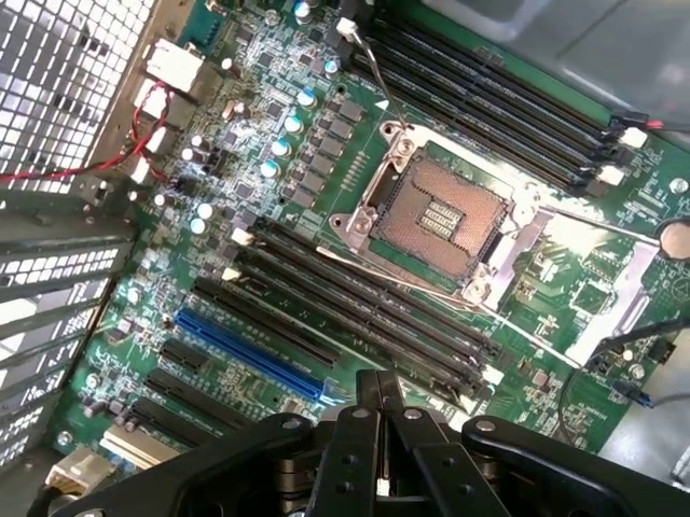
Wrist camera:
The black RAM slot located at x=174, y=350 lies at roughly 0.23 meters from the camera.
